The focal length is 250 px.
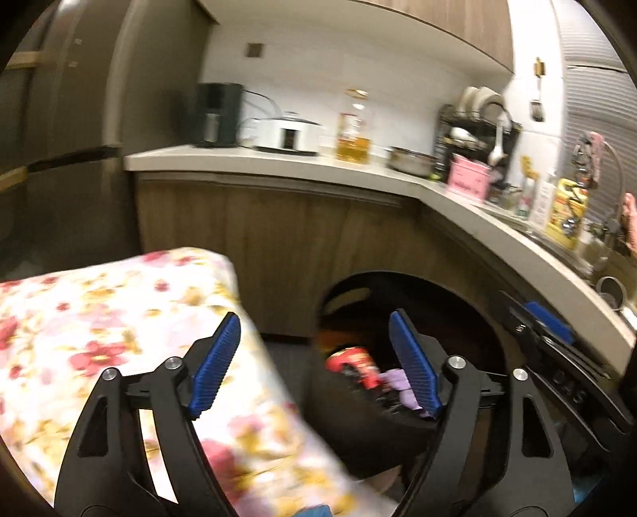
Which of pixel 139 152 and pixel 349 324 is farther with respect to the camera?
pixel 139 152

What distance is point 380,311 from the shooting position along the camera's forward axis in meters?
0.341

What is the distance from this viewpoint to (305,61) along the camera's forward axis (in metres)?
0.958

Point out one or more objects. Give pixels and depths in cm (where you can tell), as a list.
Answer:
- floral cloth (100, 318)
- can (354, 360): 34.1 cm

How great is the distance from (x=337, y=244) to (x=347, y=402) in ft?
2.182

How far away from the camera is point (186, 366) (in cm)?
6.9

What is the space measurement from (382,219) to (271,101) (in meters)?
0.833

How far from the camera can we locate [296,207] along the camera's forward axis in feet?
2.428

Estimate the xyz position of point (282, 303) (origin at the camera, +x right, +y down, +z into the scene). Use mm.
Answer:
(-125, 192, 909)

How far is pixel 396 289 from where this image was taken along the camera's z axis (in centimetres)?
33.0

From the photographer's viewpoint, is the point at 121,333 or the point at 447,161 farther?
the point at 447,161

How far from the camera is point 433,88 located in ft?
3.362

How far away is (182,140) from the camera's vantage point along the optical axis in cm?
96.5

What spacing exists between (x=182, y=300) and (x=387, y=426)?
0.313 m

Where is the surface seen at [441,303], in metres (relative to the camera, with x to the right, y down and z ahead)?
(0.179, 0.071, 0.308)

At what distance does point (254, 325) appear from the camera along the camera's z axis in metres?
0.969

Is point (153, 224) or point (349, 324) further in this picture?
point (153, 224)

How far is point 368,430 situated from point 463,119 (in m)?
1.296
